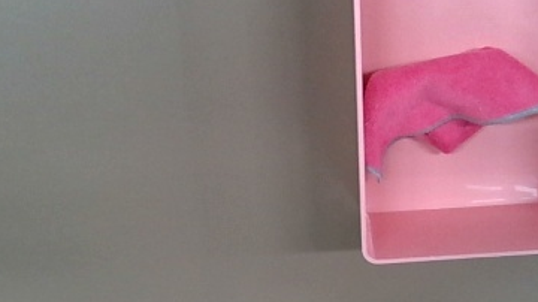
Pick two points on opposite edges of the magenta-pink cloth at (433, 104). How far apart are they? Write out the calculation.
Real span ≈ 16.2 cm
Endpoints: (365, 129), (532, 70)
Apparent span = √((532 − 365)² + (129 − 70)²) = 177 px
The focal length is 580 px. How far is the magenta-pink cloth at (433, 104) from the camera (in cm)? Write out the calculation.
Distance from the camera = focal length × real span / apparent span = 580 × 16.2 / 177 = 53.1 cm
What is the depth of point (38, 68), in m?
0.565
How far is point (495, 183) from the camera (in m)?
0.600
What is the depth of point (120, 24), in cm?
55.0
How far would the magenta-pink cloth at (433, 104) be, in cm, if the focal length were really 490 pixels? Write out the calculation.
Distance from the camera = focal length × real span / apparent span = 490 × 16.2 / 177 = 44.8 cm
